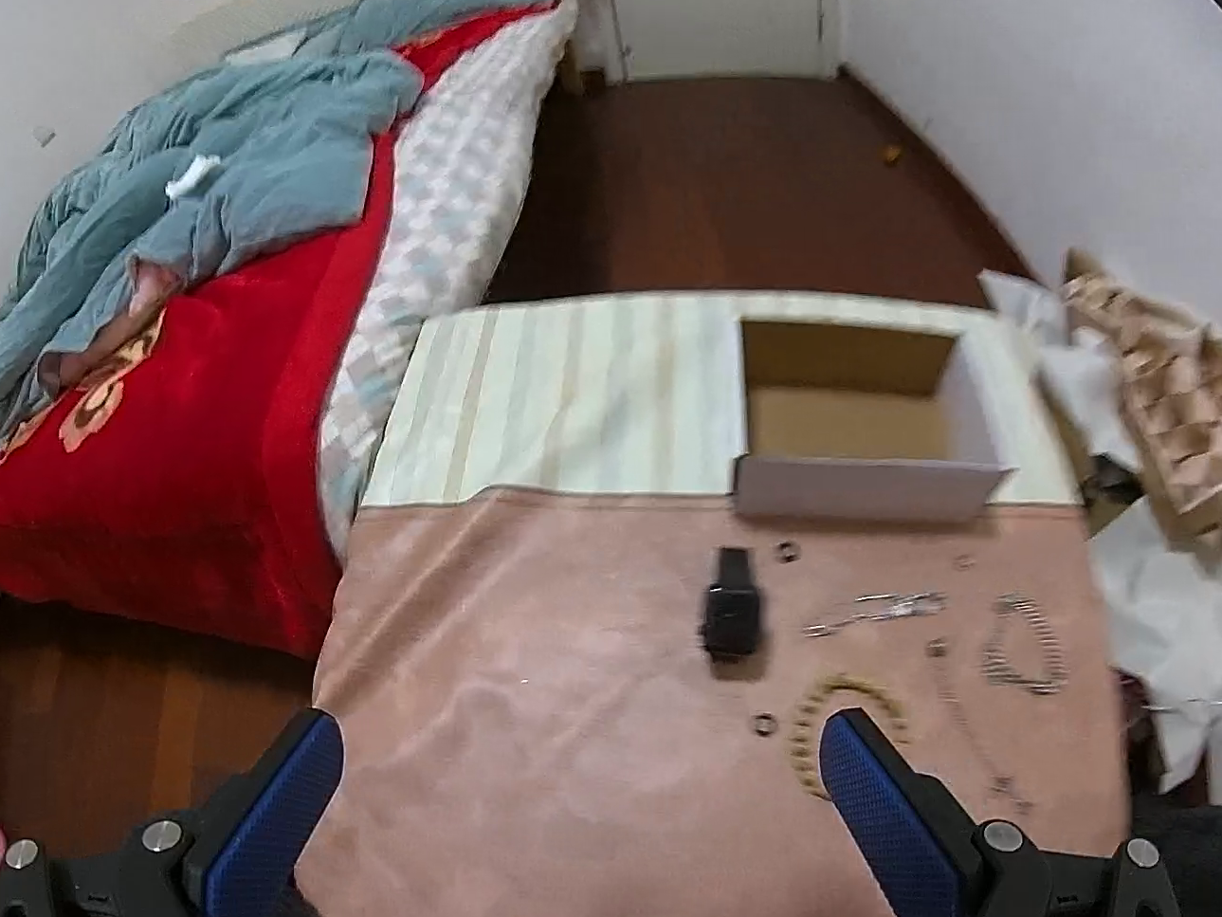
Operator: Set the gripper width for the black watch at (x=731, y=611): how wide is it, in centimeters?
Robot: approximately 3 centimeters
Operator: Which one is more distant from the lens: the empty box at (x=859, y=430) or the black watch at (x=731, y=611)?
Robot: the empty box
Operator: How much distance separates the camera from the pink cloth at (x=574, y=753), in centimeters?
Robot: approximately 33 centimeters
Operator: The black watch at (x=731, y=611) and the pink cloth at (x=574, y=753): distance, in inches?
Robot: approximately 5 inches
